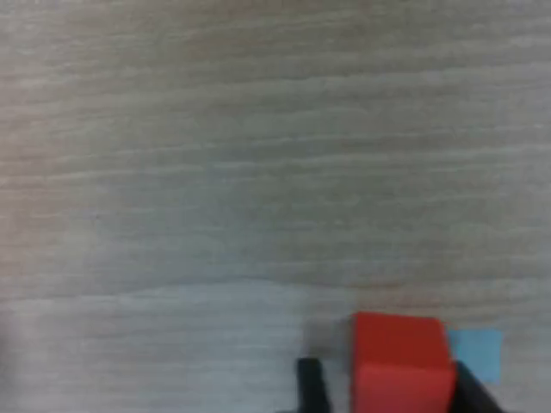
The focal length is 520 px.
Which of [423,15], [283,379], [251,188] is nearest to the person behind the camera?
[423,15]

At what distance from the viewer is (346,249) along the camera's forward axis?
0.507 ft

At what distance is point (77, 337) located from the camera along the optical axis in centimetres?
17.7

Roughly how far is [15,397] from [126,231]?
0.268 ft

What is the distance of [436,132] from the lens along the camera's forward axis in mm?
140

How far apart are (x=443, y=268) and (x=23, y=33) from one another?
134 mm

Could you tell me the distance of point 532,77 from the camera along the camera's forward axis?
13.3 centimetres

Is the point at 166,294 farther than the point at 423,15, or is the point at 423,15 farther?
the point at 166,294

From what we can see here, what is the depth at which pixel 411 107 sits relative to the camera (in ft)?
0.45

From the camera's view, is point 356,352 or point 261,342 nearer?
point 356,352

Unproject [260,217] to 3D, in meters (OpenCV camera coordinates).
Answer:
(-0.004, 0.003, 0.154)

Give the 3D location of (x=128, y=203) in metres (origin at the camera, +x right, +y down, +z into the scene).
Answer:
(-0.044, -0.001, 0.158)

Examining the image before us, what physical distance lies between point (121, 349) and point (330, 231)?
0.08 meters

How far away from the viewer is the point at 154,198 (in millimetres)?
156

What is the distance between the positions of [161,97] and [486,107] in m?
0.09

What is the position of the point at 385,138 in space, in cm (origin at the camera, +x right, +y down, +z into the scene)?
(3.0, -1.9, 14.2)

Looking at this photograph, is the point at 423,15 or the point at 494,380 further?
the point at 494,380

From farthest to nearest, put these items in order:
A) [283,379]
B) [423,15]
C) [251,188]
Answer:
[283,379]
[251,188]
[423,15]

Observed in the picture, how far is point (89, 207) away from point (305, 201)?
2.57 inches

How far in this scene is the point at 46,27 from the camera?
0.14 meters

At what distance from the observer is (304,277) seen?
15.9 centimetres

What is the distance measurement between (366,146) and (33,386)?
14.2 centimetres

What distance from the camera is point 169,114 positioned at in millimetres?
147
